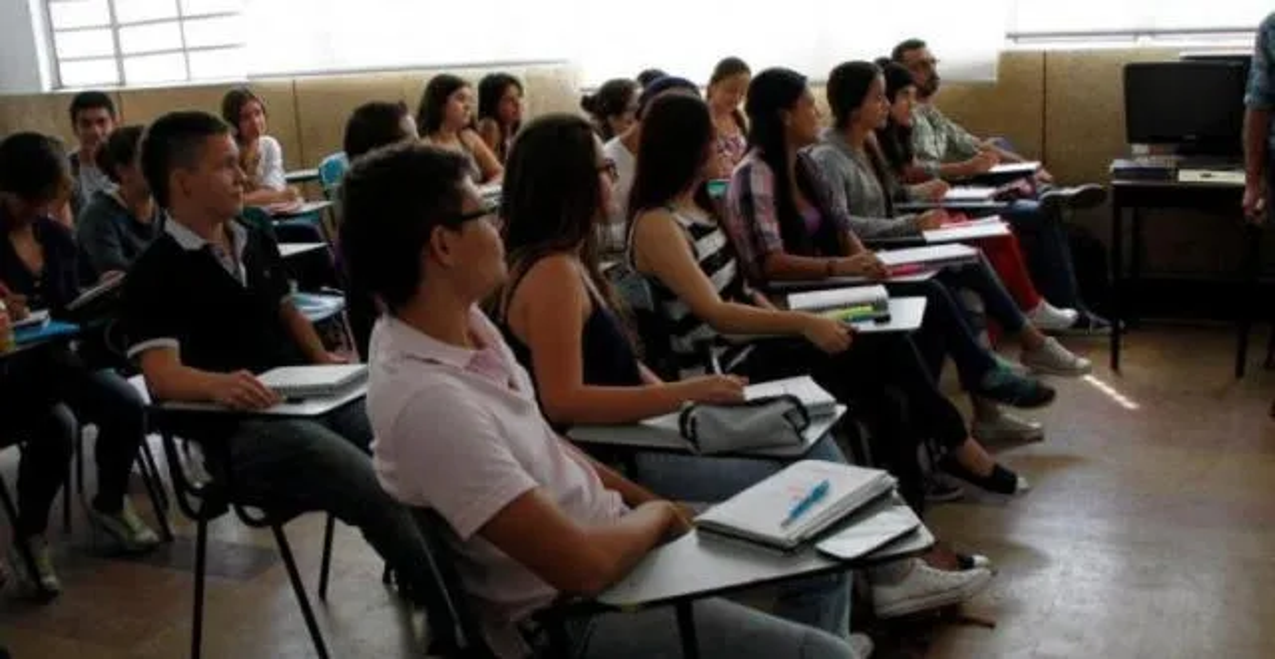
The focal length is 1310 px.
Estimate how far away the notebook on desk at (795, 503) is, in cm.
173.4
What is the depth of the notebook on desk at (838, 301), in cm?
304.7
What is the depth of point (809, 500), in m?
1.733
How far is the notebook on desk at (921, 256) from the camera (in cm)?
360.7
